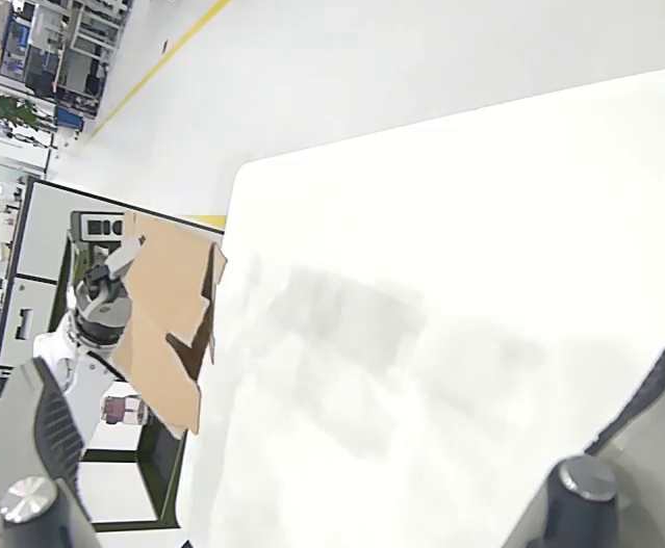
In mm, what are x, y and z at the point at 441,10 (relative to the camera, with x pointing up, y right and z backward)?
(755, 303, -1454)

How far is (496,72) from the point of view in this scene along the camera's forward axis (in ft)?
4.063

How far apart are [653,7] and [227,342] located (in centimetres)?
100.1

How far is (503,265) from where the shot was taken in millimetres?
367

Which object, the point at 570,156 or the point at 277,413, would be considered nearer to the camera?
the point at 570,156

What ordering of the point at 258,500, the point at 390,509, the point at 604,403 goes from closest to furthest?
the point at 604,403, the point at 390,509, the point at 258,500

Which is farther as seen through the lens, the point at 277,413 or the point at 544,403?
the point at 277,413

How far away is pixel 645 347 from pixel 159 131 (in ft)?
12.666

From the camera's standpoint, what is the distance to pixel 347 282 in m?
0.519

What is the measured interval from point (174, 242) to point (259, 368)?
0.254 meters

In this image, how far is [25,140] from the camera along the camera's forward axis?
5389 mm

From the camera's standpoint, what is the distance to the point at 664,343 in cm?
26.7

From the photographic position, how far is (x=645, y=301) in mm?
280

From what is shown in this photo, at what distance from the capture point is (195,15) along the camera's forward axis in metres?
3.403

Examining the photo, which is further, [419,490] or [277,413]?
[277,413]

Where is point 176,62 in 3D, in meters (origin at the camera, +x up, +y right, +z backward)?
(1.541, -1.149, -3.658)

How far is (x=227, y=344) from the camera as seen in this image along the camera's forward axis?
2.377 feet

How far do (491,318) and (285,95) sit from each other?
199.1cm

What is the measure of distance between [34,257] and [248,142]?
1.135 meters

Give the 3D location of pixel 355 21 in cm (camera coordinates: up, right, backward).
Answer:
(91.1, 7.1, -183.0)

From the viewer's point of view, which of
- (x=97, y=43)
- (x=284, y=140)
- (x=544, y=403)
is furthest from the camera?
(x=97, y=43)

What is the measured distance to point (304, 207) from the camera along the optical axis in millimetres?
618

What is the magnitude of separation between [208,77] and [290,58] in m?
1.033
